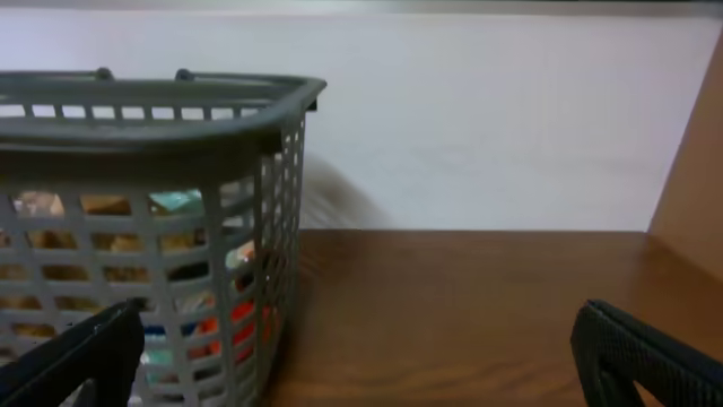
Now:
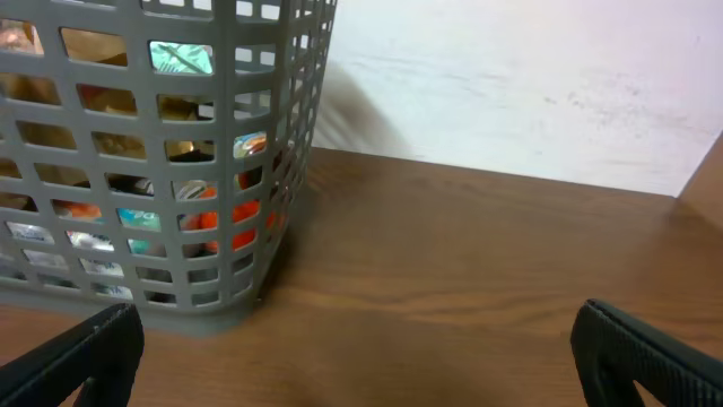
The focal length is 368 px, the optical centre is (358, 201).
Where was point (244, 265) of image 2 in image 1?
[246, 374]
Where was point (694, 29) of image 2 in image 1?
[620, 91]
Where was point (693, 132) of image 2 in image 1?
[645, 173]
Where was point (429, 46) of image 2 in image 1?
[395, 131]
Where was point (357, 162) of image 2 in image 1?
[345, 239]
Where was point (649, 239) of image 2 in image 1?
[623, 280]
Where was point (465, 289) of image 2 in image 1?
[453, 360]
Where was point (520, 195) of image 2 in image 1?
[499, 251]
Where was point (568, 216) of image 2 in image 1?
[546, 267]
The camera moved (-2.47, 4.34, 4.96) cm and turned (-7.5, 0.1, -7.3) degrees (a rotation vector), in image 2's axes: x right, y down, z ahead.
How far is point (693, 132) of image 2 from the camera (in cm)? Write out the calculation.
Match in image 1: (645, 173)
Lens distortion: small
Corrected for the turn = (645, 173) rotated by (7.5, -0.1, 7.3) degrees = (652, 161)
Disparity in x = 652 − 693 = -41 px
Pixels from centre = 652 − 358 = 294 px
Depth = (focal length × move right − pixels from centre × move ahead) / disparity = (368 × (-2.47) − 294 × 4.96) / (-41) = (-908.96 − 1458.24) / (-41) = -2367.2 / (-41) = 57.7 cm
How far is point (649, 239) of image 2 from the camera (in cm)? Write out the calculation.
Match in image 1: (623, 280)
Lens distortion: small
Corrected for the turn = (623, 280) rotated by (7.5, -0.1, 7.3) degrees = (607, 263)
Disparity in x = 607 − 649 = -42 px
Pixels from centre = 607 − 358 = 249 px
Depth = (focal length × move right − pixels from centre × move ahead) / disparity = (368 × (-2.47) − 249 × 4.96) / (-42) = (-908.96 − 1235.04) / (-42) = -2144 / (-42) = 51.0 cm
